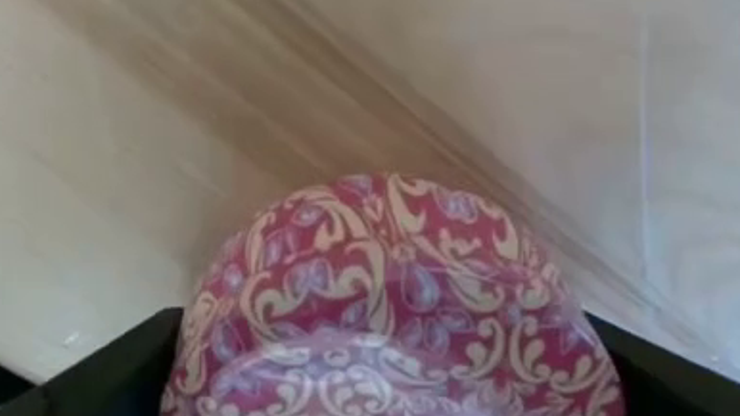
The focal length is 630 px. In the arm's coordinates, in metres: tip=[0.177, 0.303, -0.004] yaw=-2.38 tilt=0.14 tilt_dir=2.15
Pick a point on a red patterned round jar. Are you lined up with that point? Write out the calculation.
Red patterned round jar: pixel (393, 378)
Where the gripper would land: (381, 341)
Offset right in the image ≈ 0.000 m
Offset up in the image ≈ 0.014 m, after correcting for the viewing angle (in raw pixels, the point is below the landing spot)
Image right, in the arm's axes = (cos(yaw), sin(yaw)) = (cos(-2.38), sin(-2.38)) = (-0.724, -0.690)
Image up, in the arm's axes = (-sin(yaw), cos(yaw)) = (0.690, -0.724)
Move = offset right × image right + offset up × image up = 0.000 × (-0.724, -0.690) + 0.014 × (0.690, -0.724) = (0.010, -0.010) m
Target = tip + move = (0.177, 0.303) + (0.010, -0.010) = (0.187, 0.293) m
Length of the move = √(0.010² + (-0.010)²) = 0.014 m
Lined up (within 0.02 m)? 0.014 < 0.02, so yes
